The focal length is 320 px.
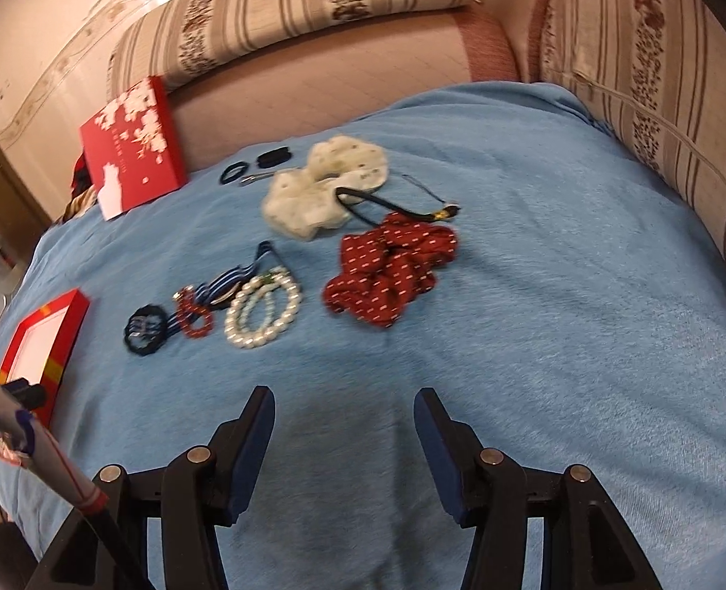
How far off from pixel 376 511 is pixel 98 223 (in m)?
0.753

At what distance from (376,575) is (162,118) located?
64.3 centimetres

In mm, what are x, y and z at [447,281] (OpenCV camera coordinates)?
(58, -9, 213)

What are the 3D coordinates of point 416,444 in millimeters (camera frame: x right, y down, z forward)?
(28, 77, 149)

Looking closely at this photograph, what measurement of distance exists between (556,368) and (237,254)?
0.283 meters

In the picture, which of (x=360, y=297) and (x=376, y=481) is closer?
(x=376, y=481)

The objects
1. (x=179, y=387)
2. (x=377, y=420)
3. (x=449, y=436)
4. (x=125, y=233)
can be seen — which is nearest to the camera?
(x=449, y=436)

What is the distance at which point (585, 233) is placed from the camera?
206mm

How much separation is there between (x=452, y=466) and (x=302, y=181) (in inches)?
10.62

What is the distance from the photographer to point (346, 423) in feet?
0.552

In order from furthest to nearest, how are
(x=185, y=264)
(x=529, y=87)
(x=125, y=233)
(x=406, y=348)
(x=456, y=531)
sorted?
(x=125, y=233)
(x=529, y=87)
(x=185, y=264)
(x=406, y=348)
(x=456, y=531)

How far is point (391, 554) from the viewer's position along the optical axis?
113 mm

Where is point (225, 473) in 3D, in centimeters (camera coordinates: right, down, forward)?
(-3.5, 4.6, 6.6)

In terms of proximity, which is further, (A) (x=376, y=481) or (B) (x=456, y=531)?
(A) (x=376, y=481)

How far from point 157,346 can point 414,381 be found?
226 millimetres

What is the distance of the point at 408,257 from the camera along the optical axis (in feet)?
0.651

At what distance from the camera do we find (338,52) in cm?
41.4

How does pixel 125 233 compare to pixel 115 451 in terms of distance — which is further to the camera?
pixel 125 233

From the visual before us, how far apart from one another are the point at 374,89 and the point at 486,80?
195mm

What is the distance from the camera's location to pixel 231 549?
0.412ft

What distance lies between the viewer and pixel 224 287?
26.1 cm

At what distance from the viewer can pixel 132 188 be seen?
1.521 ft

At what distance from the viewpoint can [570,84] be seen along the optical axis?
32.0cm
